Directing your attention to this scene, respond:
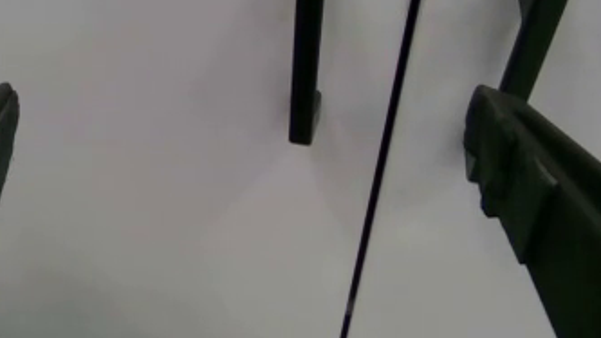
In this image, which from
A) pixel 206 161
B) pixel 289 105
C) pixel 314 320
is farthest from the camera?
pixel 314 320

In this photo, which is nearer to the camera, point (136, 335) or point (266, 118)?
point (266, 118)

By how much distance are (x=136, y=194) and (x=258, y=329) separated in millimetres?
152

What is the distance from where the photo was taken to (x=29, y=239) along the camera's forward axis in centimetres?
43.5

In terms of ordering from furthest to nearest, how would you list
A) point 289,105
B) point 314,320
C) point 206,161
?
point 314,320, point 206,161, point 289,105

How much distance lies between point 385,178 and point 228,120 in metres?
0.089

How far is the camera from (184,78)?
298mm

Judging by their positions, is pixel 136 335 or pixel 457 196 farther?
pixel 136 335

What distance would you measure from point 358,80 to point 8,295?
1.318ft

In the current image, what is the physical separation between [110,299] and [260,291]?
13.5 cm

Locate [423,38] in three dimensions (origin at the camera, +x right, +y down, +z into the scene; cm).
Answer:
(5.2, -5.7, 26.2)

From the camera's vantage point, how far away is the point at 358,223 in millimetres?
354

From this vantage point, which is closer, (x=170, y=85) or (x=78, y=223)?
(x=170, y=85)

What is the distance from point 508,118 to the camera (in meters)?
0.119

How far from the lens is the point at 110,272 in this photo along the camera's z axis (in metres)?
0.441

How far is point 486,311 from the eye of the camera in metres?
0.386

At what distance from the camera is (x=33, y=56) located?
304 millimetres

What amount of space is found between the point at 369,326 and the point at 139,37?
0.253 m

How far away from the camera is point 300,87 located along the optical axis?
10.27 inches

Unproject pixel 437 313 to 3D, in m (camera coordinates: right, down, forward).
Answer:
(0.083, 0.090, 0.398)

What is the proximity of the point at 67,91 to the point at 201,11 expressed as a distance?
0.340ft

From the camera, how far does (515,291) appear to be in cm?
36.8

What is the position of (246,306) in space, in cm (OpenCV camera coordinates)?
(-4.1, 9.9, 43.6)
